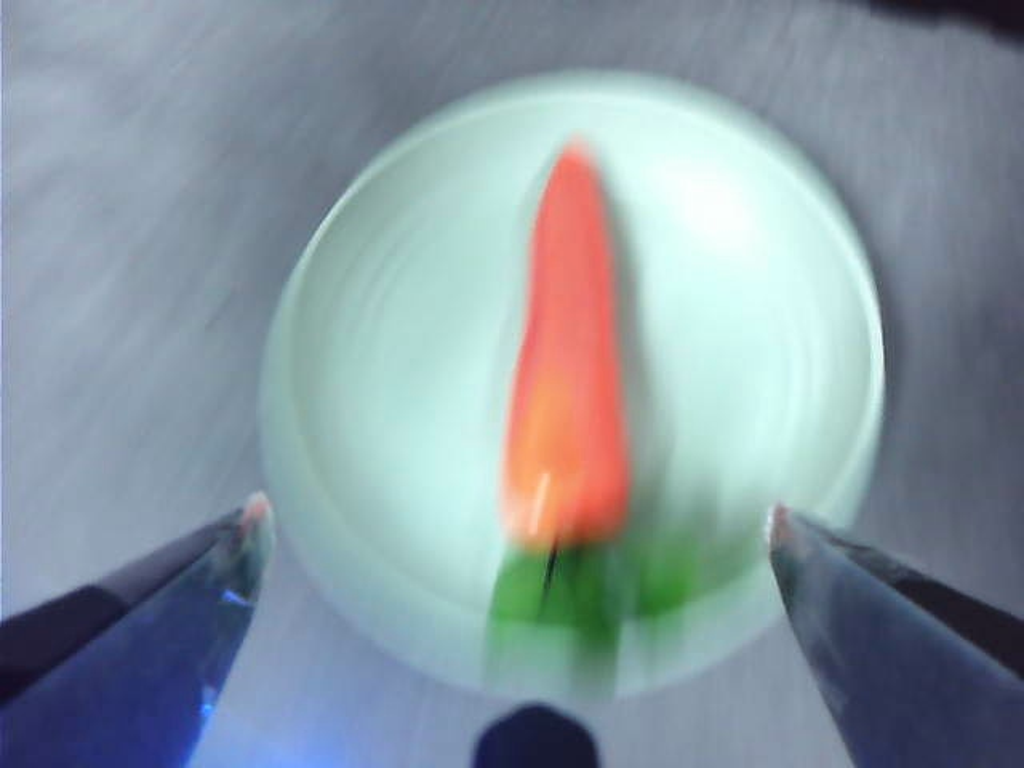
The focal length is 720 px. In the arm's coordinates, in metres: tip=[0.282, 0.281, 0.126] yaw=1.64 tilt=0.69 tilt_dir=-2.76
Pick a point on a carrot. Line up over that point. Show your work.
Carrot: at (568, 368)
Where the gripper would land: (590, 545)
Offset right in the image ≈ -0.006 m
Offset up in the image ≈ 0.055 m
Image right, in the arm's axes = (cos(yaw), sin(yaw)) = (cos(1.64), sin(1.64)) = (-0.069, 0.998)
Image up, in the arm's axes = (-sin(yaw), cos(yaw)) = (-0.998, -0.069)
Move = offset right × image right + offset up × image up = -0.006 × (-0.069, 0.998) + 0.055 × (-0.998, -0.069) = (-0.054, -0.010) m
New position = tip + move = (0.282, 0.281) + (-0.054, -0.010) = (0.228, 0.271) m
Distance to move = √((-0.054)² + (-0.010)²) = 0.055 m
Lined up to begin with (within 0.02 m)? 0.055 ≥ 0.02, so no
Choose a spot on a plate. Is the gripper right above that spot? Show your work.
Plate: at (383, 320)
Where the gripper would land: (590, 545)
Offset right in the image ≈ -0.084 m
Offset up in the image ≈ 0.087 m
Image right, in the arm's axes = (cos(yaw), sin(yaw)) = (cos(1.64), sin(1.64)) = (-0.069, 0.998)
Image up, in the arm's axes = (-sin(yaw), cos(yaw)) = (-0.998, -0.069)
Move = offset right × image right + offset up × image up = -0.084 × (-0.069, 0.998) + 0.087 × (-0.998, -0.069) = (-0.081, -0.090) m
New position = tip + move = (0.282, 0.281) + (-0.081, -0.090) = (0.201, 0.191) m
Distance to move = √((-0.081)² + (-0.090)²) = 0.121 m
Lined up (within 0.02 m)? 0.121 ≥ 0.02, so no
